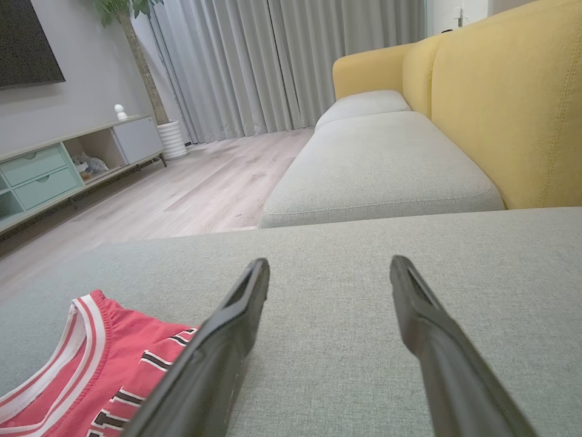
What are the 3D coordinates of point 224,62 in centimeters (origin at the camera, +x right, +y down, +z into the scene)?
(-74.8, -177.0, 364.3)

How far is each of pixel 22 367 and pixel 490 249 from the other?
565 millimetres

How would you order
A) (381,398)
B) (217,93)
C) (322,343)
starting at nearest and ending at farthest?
(381,398) → (322,343) → (217,93)

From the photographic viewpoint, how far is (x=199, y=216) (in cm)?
172.1

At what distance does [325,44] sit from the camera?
334.6 cm

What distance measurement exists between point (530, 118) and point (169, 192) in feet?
7.227

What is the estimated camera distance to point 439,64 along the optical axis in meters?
1.257

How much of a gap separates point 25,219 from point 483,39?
2.417m

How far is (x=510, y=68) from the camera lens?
0.591 m

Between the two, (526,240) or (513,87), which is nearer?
(526,240)

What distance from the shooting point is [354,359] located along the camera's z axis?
247mm

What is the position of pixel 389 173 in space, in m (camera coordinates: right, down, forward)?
(0.234, -0.106, 0.700)

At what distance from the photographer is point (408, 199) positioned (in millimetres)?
617

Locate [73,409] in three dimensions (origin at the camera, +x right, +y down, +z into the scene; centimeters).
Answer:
(-17.8, 15.6, 24.6)

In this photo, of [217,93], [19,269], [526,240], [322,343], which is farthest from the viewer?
[217,93]

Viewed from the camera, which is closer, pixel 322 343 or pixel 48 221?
pixel 322 343

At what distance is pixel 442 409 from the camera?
2.33 inches

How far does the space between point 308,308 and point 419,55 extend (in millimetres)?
1828

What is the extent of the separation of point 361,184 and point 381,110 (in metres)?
1.201

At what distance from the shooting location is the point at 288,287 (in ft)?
1.161

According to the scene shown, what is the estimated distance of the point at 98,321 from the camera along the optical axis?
31.8cm

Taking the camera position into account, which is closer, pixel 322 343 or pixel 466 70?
pixel 322 343

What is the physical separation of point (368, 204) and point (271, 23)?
3.433 metres
